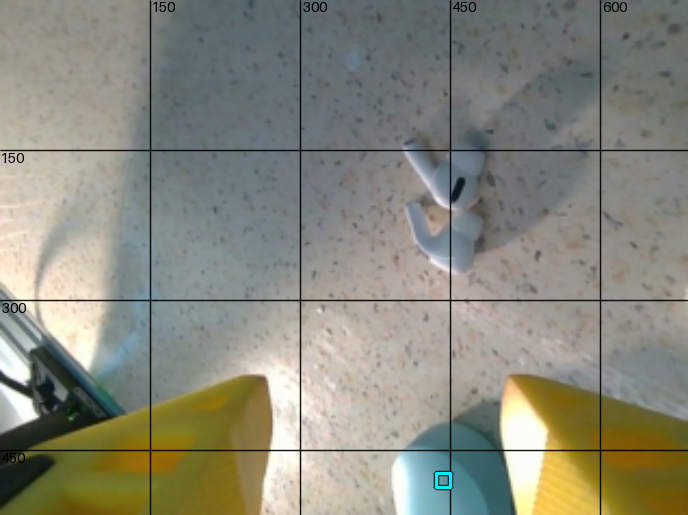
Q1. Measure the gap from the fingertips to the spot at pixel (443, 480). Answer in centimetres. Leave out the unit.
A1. 10.1

